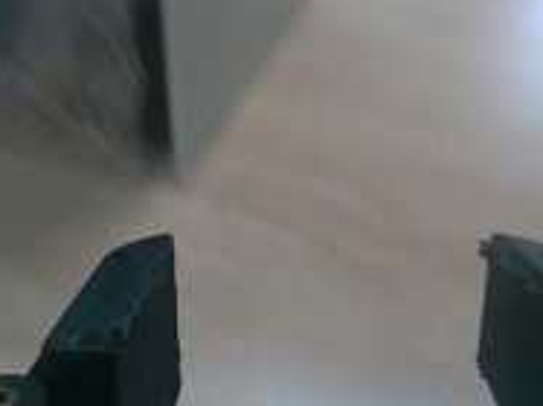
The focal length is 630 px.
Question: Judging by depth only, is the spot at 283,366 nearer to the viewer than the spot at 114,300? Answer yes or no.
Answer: no

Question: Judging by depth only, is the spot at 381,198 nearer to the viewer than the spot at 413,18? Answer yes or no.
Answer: yes

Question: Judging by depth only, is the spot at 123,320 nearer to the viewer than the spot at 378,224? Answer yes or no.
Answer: yes

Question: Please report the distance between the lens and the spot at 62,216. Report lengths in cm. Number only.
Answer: 20.3

